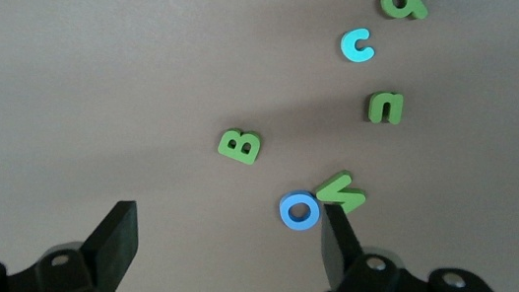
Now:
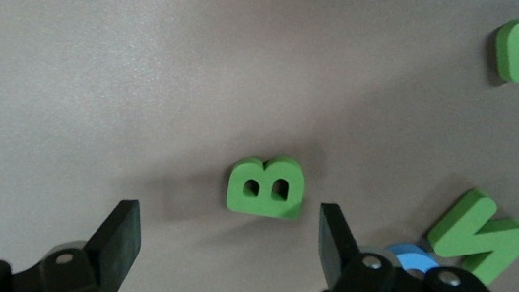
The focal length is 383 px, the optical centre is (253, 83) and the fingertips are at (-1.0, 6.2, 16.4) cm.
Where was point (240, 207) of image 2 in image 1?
[224, 152]
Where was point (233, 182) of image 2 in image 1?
[223, 139]
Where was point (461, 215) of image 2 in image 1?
[332, 181]
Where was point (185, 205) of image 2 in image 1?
[195, 145]
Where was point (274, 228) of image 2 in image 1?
[239, 166]
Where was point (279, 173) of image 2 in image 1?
[248, 139]
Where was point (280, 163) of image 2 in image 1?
[249, 134]
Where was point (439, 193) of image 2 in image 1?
[327, 169]
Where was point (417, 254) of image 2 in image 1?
[308, 196]
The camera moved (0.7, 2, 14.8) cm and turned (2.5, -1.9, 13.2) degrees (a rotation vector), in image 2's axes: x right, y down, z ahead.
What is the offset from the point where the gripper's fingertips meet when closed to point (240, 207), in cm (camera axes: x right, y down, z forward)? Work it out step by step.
Match in image 1: (224, 152)
Lens distortion: small
With the camera's turn undone = (224, 152) rotated by (-2.5, 1.9, -13.2) degrees = (255, 173)
Disparity in y = 173 - 207 = -34 px
Pixels from centre = 173 - 83 = 90 px
Depth = (focal length * move down - pixels from centre * move ahead) / disparity = (383 * 2 - 90 * 14.8) / (-34) = (766 - 1332) / (-34) = -566 / (-34) = 16.6 cm
Right of the camera = (x - centre x) * depth / focal length = (240 - 253) * 16.6 / 383 = -0.6 cm
Down from the camera = (y - centre y) * depth / focal length = (207 - 83) * 16.6 / 383 = 5.4 cm
From the fingertips = (right, down, depth) - fingertips = (-0.6, 5.4, 16.6) - (-1.0, 6.2, 16.4) = (0.4, -0.8, 0.2) cm
Between the fingers? yes
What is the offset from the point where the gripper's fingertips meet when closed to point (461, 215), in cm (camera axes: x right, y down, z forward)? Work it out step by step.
Match in image 1: (332, 181)
Lens distortion: small
With the camera's turn undone = (332, 181) rotated by (-2.5, 1.9, -13.2) degrees = (369, 177)
Disparity in x = 369 - 461 = -92 px
Pixels from centre = 369 - 253 = 116 px
Depth = (focal length * move right - pixels from centre * move ahead) / disparity = (383 * 0.7 - 116 * 14.8) / (-92) = (268.1 - 1716.8) / (-92) = -1448.7 / (-92) = 15.7 cm
Right of the camera = (x - centre x) * depth / focal length = (461 - 253) * 15.7 / 383 = 8.5 cm
Down from the camera = (y - centre y) * depth / focal length = (215 - 83) * 15.7 / 383 = 5.4 cm
From the fingertips = (right, down, depth) - fingertips = (8.5, 5.4, 15.7) - (-1.0, 6.2, 16.4) = (9.5, -0.8, -0.7) cm
Between the fingers? no
